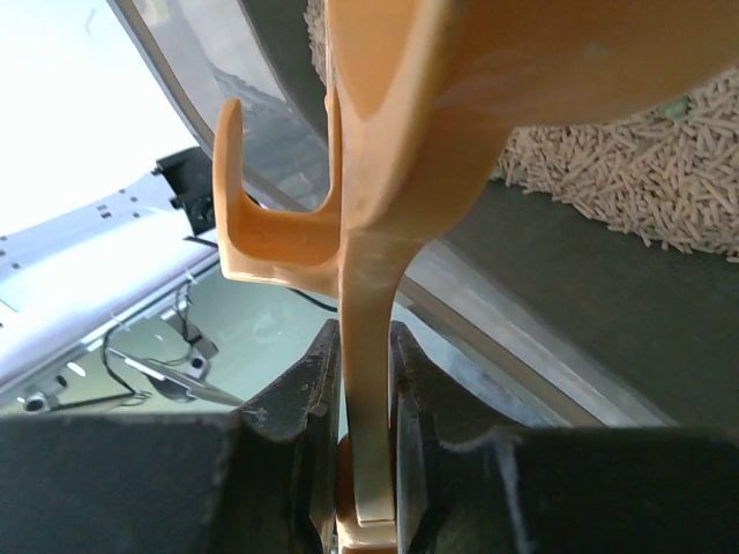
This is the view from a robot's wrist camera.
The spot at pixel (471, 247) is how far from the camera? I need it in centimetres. 16.1 centimetres
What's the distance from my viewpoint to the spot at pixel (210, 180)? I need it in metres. 0.472 metres
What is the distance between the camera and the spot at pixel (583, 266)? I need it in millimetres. 142 millimetres
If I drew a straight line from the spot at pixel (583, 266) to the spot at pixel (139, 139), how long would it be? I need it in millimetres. 766 millimetres
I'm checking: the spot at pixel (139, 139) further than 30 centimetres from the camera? Yes
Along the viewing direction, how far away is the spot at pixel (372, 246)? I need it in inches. 3.5 inches
